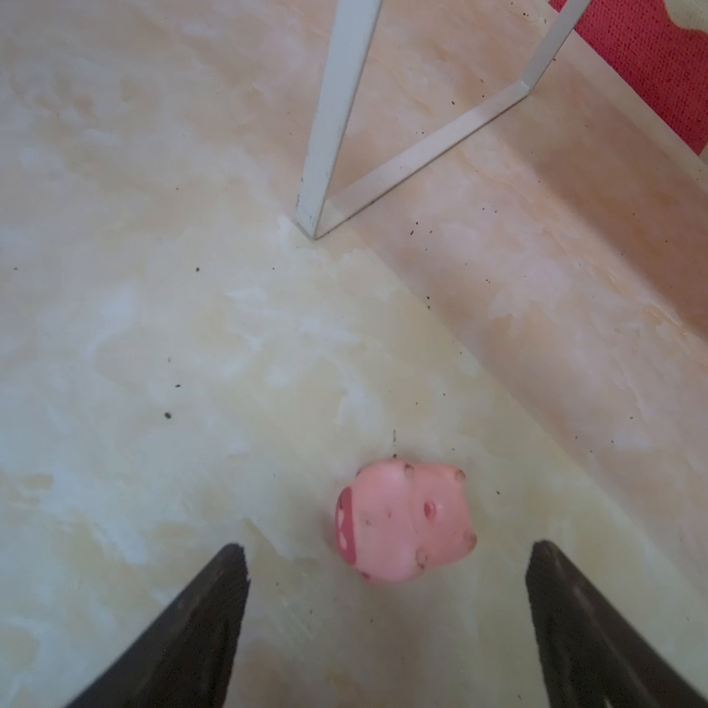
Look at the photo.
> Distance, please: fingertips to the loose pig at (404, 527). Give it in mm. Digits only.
16
